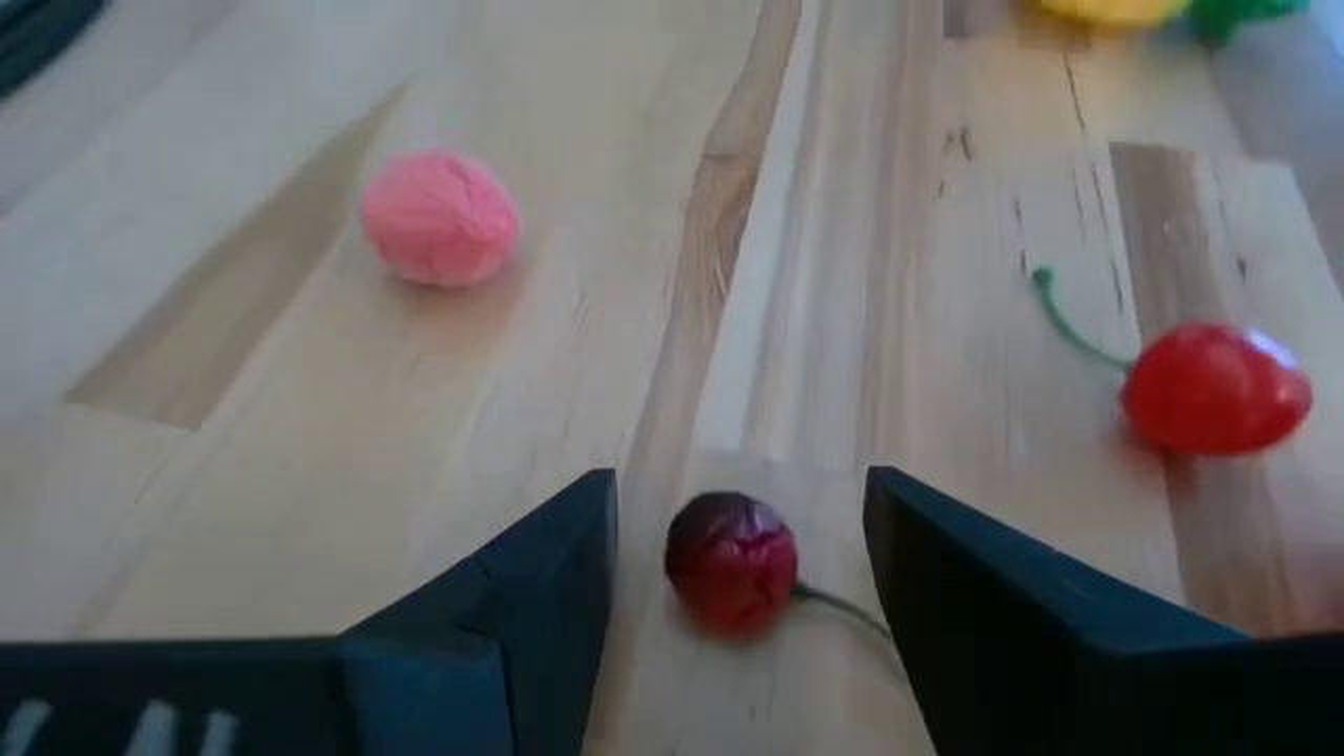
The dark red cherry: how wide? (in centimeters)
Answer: 2.1 centimetres
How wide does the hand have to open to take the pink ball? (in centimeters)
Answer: 3.0 centimetres
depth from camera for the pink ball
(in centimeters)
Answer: 13.2 centimetres
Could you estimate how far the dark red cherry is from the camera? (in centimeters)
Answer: 10.2 centimetres
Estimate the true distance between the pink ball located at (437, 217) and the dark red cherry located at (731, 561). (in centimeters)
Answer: 8.6 centimetres
